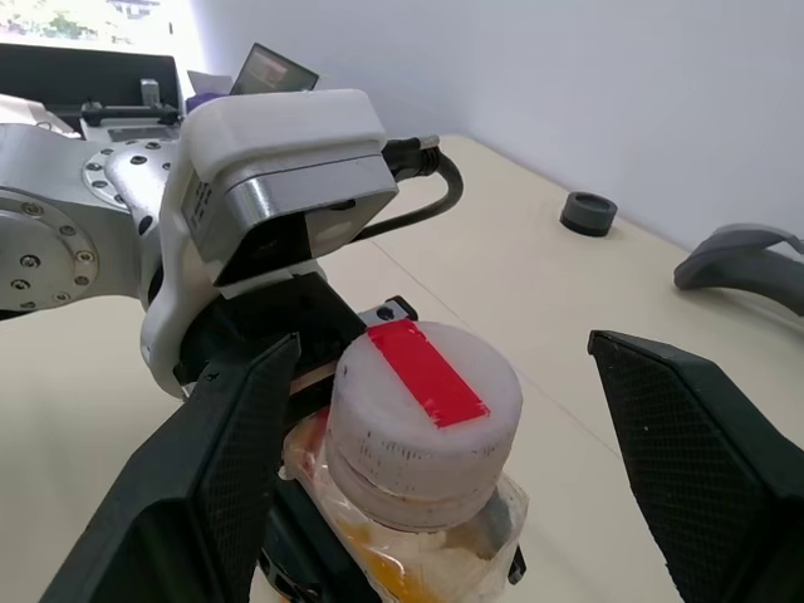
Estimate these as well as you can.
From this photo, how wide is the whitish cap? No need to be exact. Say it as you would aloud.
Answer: Thirty-eight millimetres
